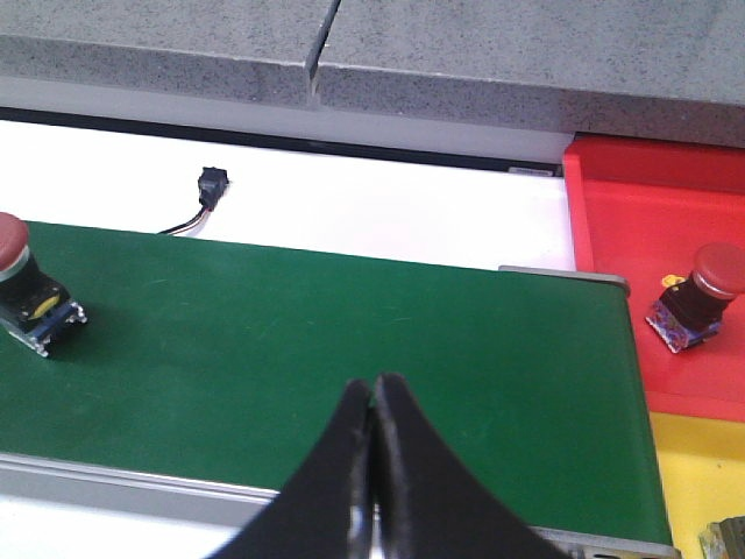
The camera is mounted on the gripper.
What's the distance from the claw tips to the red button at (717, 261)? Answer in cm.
31.7

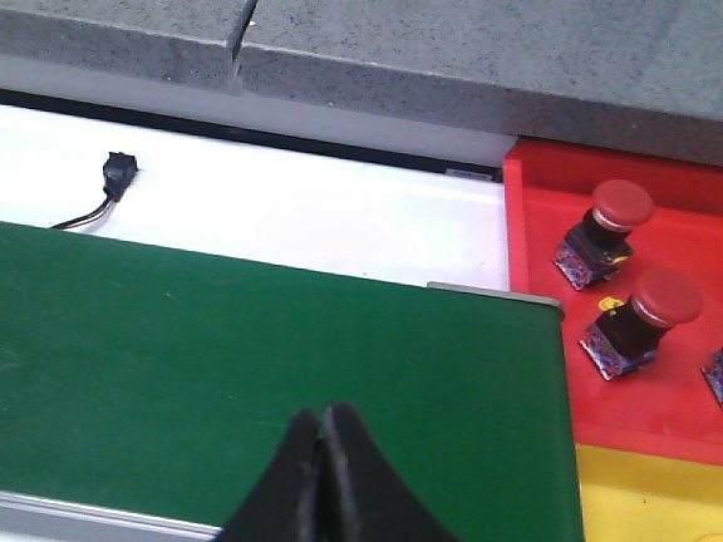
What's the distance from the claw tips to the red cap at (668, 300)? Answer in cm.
30.2

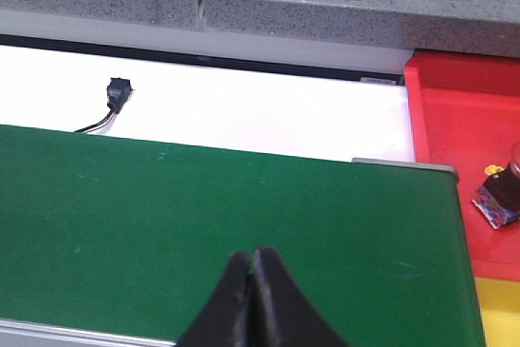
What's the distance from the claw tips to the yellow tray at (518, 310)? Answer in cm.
31.5

